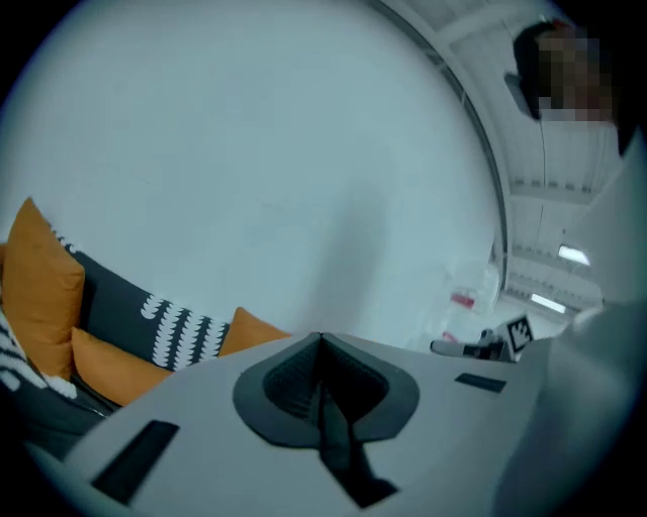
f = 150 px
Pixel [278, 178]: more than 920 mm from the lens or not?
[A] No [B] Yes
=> A
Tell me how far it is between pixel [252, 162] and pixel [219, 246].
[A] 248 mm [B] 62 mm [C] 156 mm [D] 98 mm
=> A
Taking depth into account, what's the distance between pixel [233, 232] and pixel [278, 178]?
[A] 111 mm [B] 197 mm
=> B
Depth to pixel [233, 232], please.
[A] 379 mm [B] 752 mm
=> A
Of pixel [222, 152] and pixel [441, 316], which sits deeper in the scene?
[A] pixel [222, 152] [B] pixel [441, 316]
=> B
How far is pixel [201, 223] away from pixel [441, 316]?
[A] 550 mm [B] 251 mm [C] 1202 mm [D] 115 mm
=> C
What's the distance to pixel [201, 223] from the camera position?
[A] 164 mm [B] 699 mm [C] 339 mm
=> C
